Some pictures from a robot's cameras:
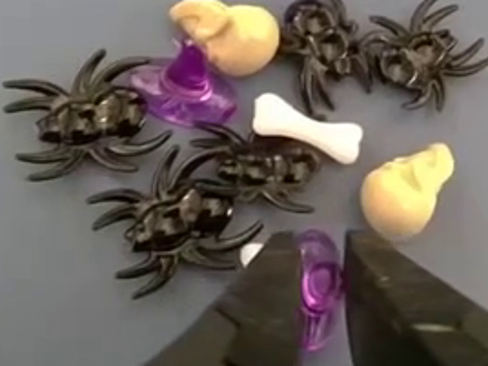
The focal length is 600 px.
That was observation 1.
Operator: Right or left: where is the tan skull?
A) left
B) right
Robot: B
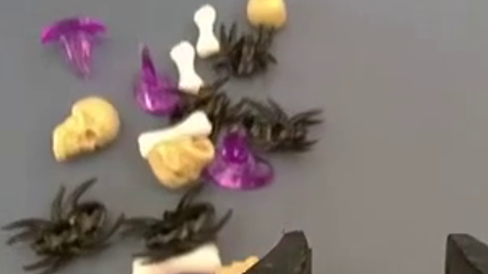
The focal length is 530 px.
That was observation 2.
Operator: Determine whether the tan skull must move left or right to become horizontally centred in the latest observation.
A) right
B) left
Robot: A
